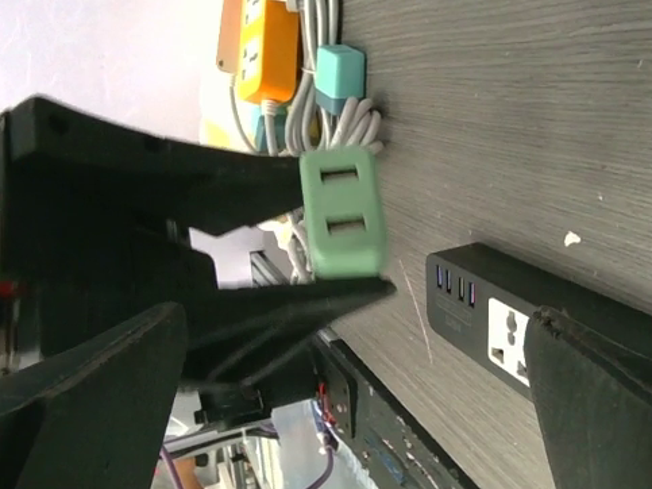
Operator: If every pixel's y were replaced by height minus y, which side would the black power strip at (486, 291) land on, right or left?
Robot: right
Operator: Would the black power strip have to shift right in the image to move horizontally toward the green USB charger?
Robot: no
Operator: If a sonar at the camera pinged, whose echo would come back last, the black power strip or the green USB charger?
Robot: the black power strip
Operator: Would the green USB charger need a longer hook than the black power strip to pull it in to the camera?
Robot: no
